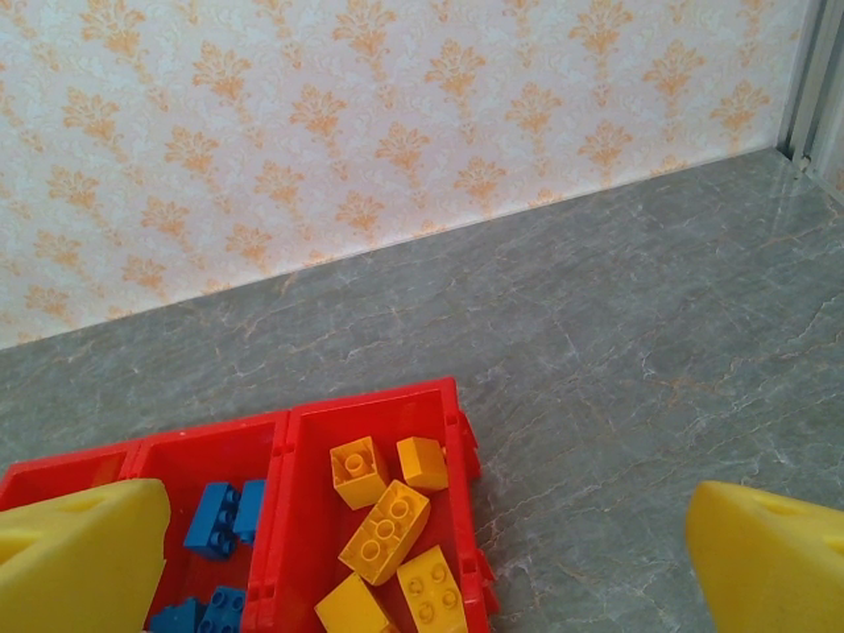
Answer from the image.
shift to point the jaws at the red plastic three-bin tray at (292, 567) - 0.081 metres to the left / 0.198 metres down
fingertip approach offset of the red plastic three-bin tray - 0.140 metres
